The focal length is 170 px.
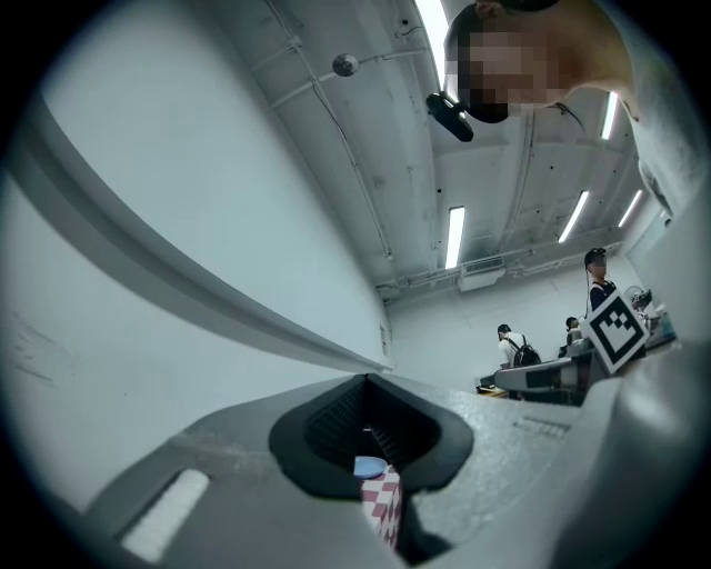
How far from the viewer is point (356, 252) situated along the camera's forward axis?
2.594 meters

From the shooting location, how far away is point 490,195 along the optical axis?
212.2 cm

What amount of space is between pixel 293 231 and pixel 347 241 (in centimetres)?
128.5

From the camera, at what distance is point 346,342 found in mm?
1415

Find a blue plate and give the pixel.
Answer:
[371,468]

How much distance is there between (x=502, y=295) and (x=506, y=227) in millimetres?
1518

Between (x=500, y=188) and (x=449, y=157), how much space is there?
3.796 ft

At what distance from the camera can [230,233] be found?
582 mm

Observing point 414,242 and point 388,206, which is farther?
point 414,242

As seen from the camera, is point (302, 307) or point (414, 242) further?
point (414, 242)

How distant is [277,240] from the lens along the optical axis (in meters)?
0.877

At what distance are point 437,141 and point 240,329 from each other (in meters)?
2.703

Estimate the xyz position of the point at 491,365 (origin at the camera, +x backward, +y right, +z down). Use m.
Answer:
(-2.617, 2.631, 1.517)

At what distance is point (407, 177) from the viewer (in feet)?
6.168

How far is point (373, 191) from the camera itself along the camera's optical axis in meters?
2.032

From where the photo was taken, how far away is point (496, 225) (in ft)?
8.503

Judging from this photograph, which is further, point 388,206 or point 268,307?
point 388,206

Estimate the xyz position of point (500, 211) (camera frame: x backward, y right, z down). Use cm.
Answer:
(-234.9, 259.2, -140.1)
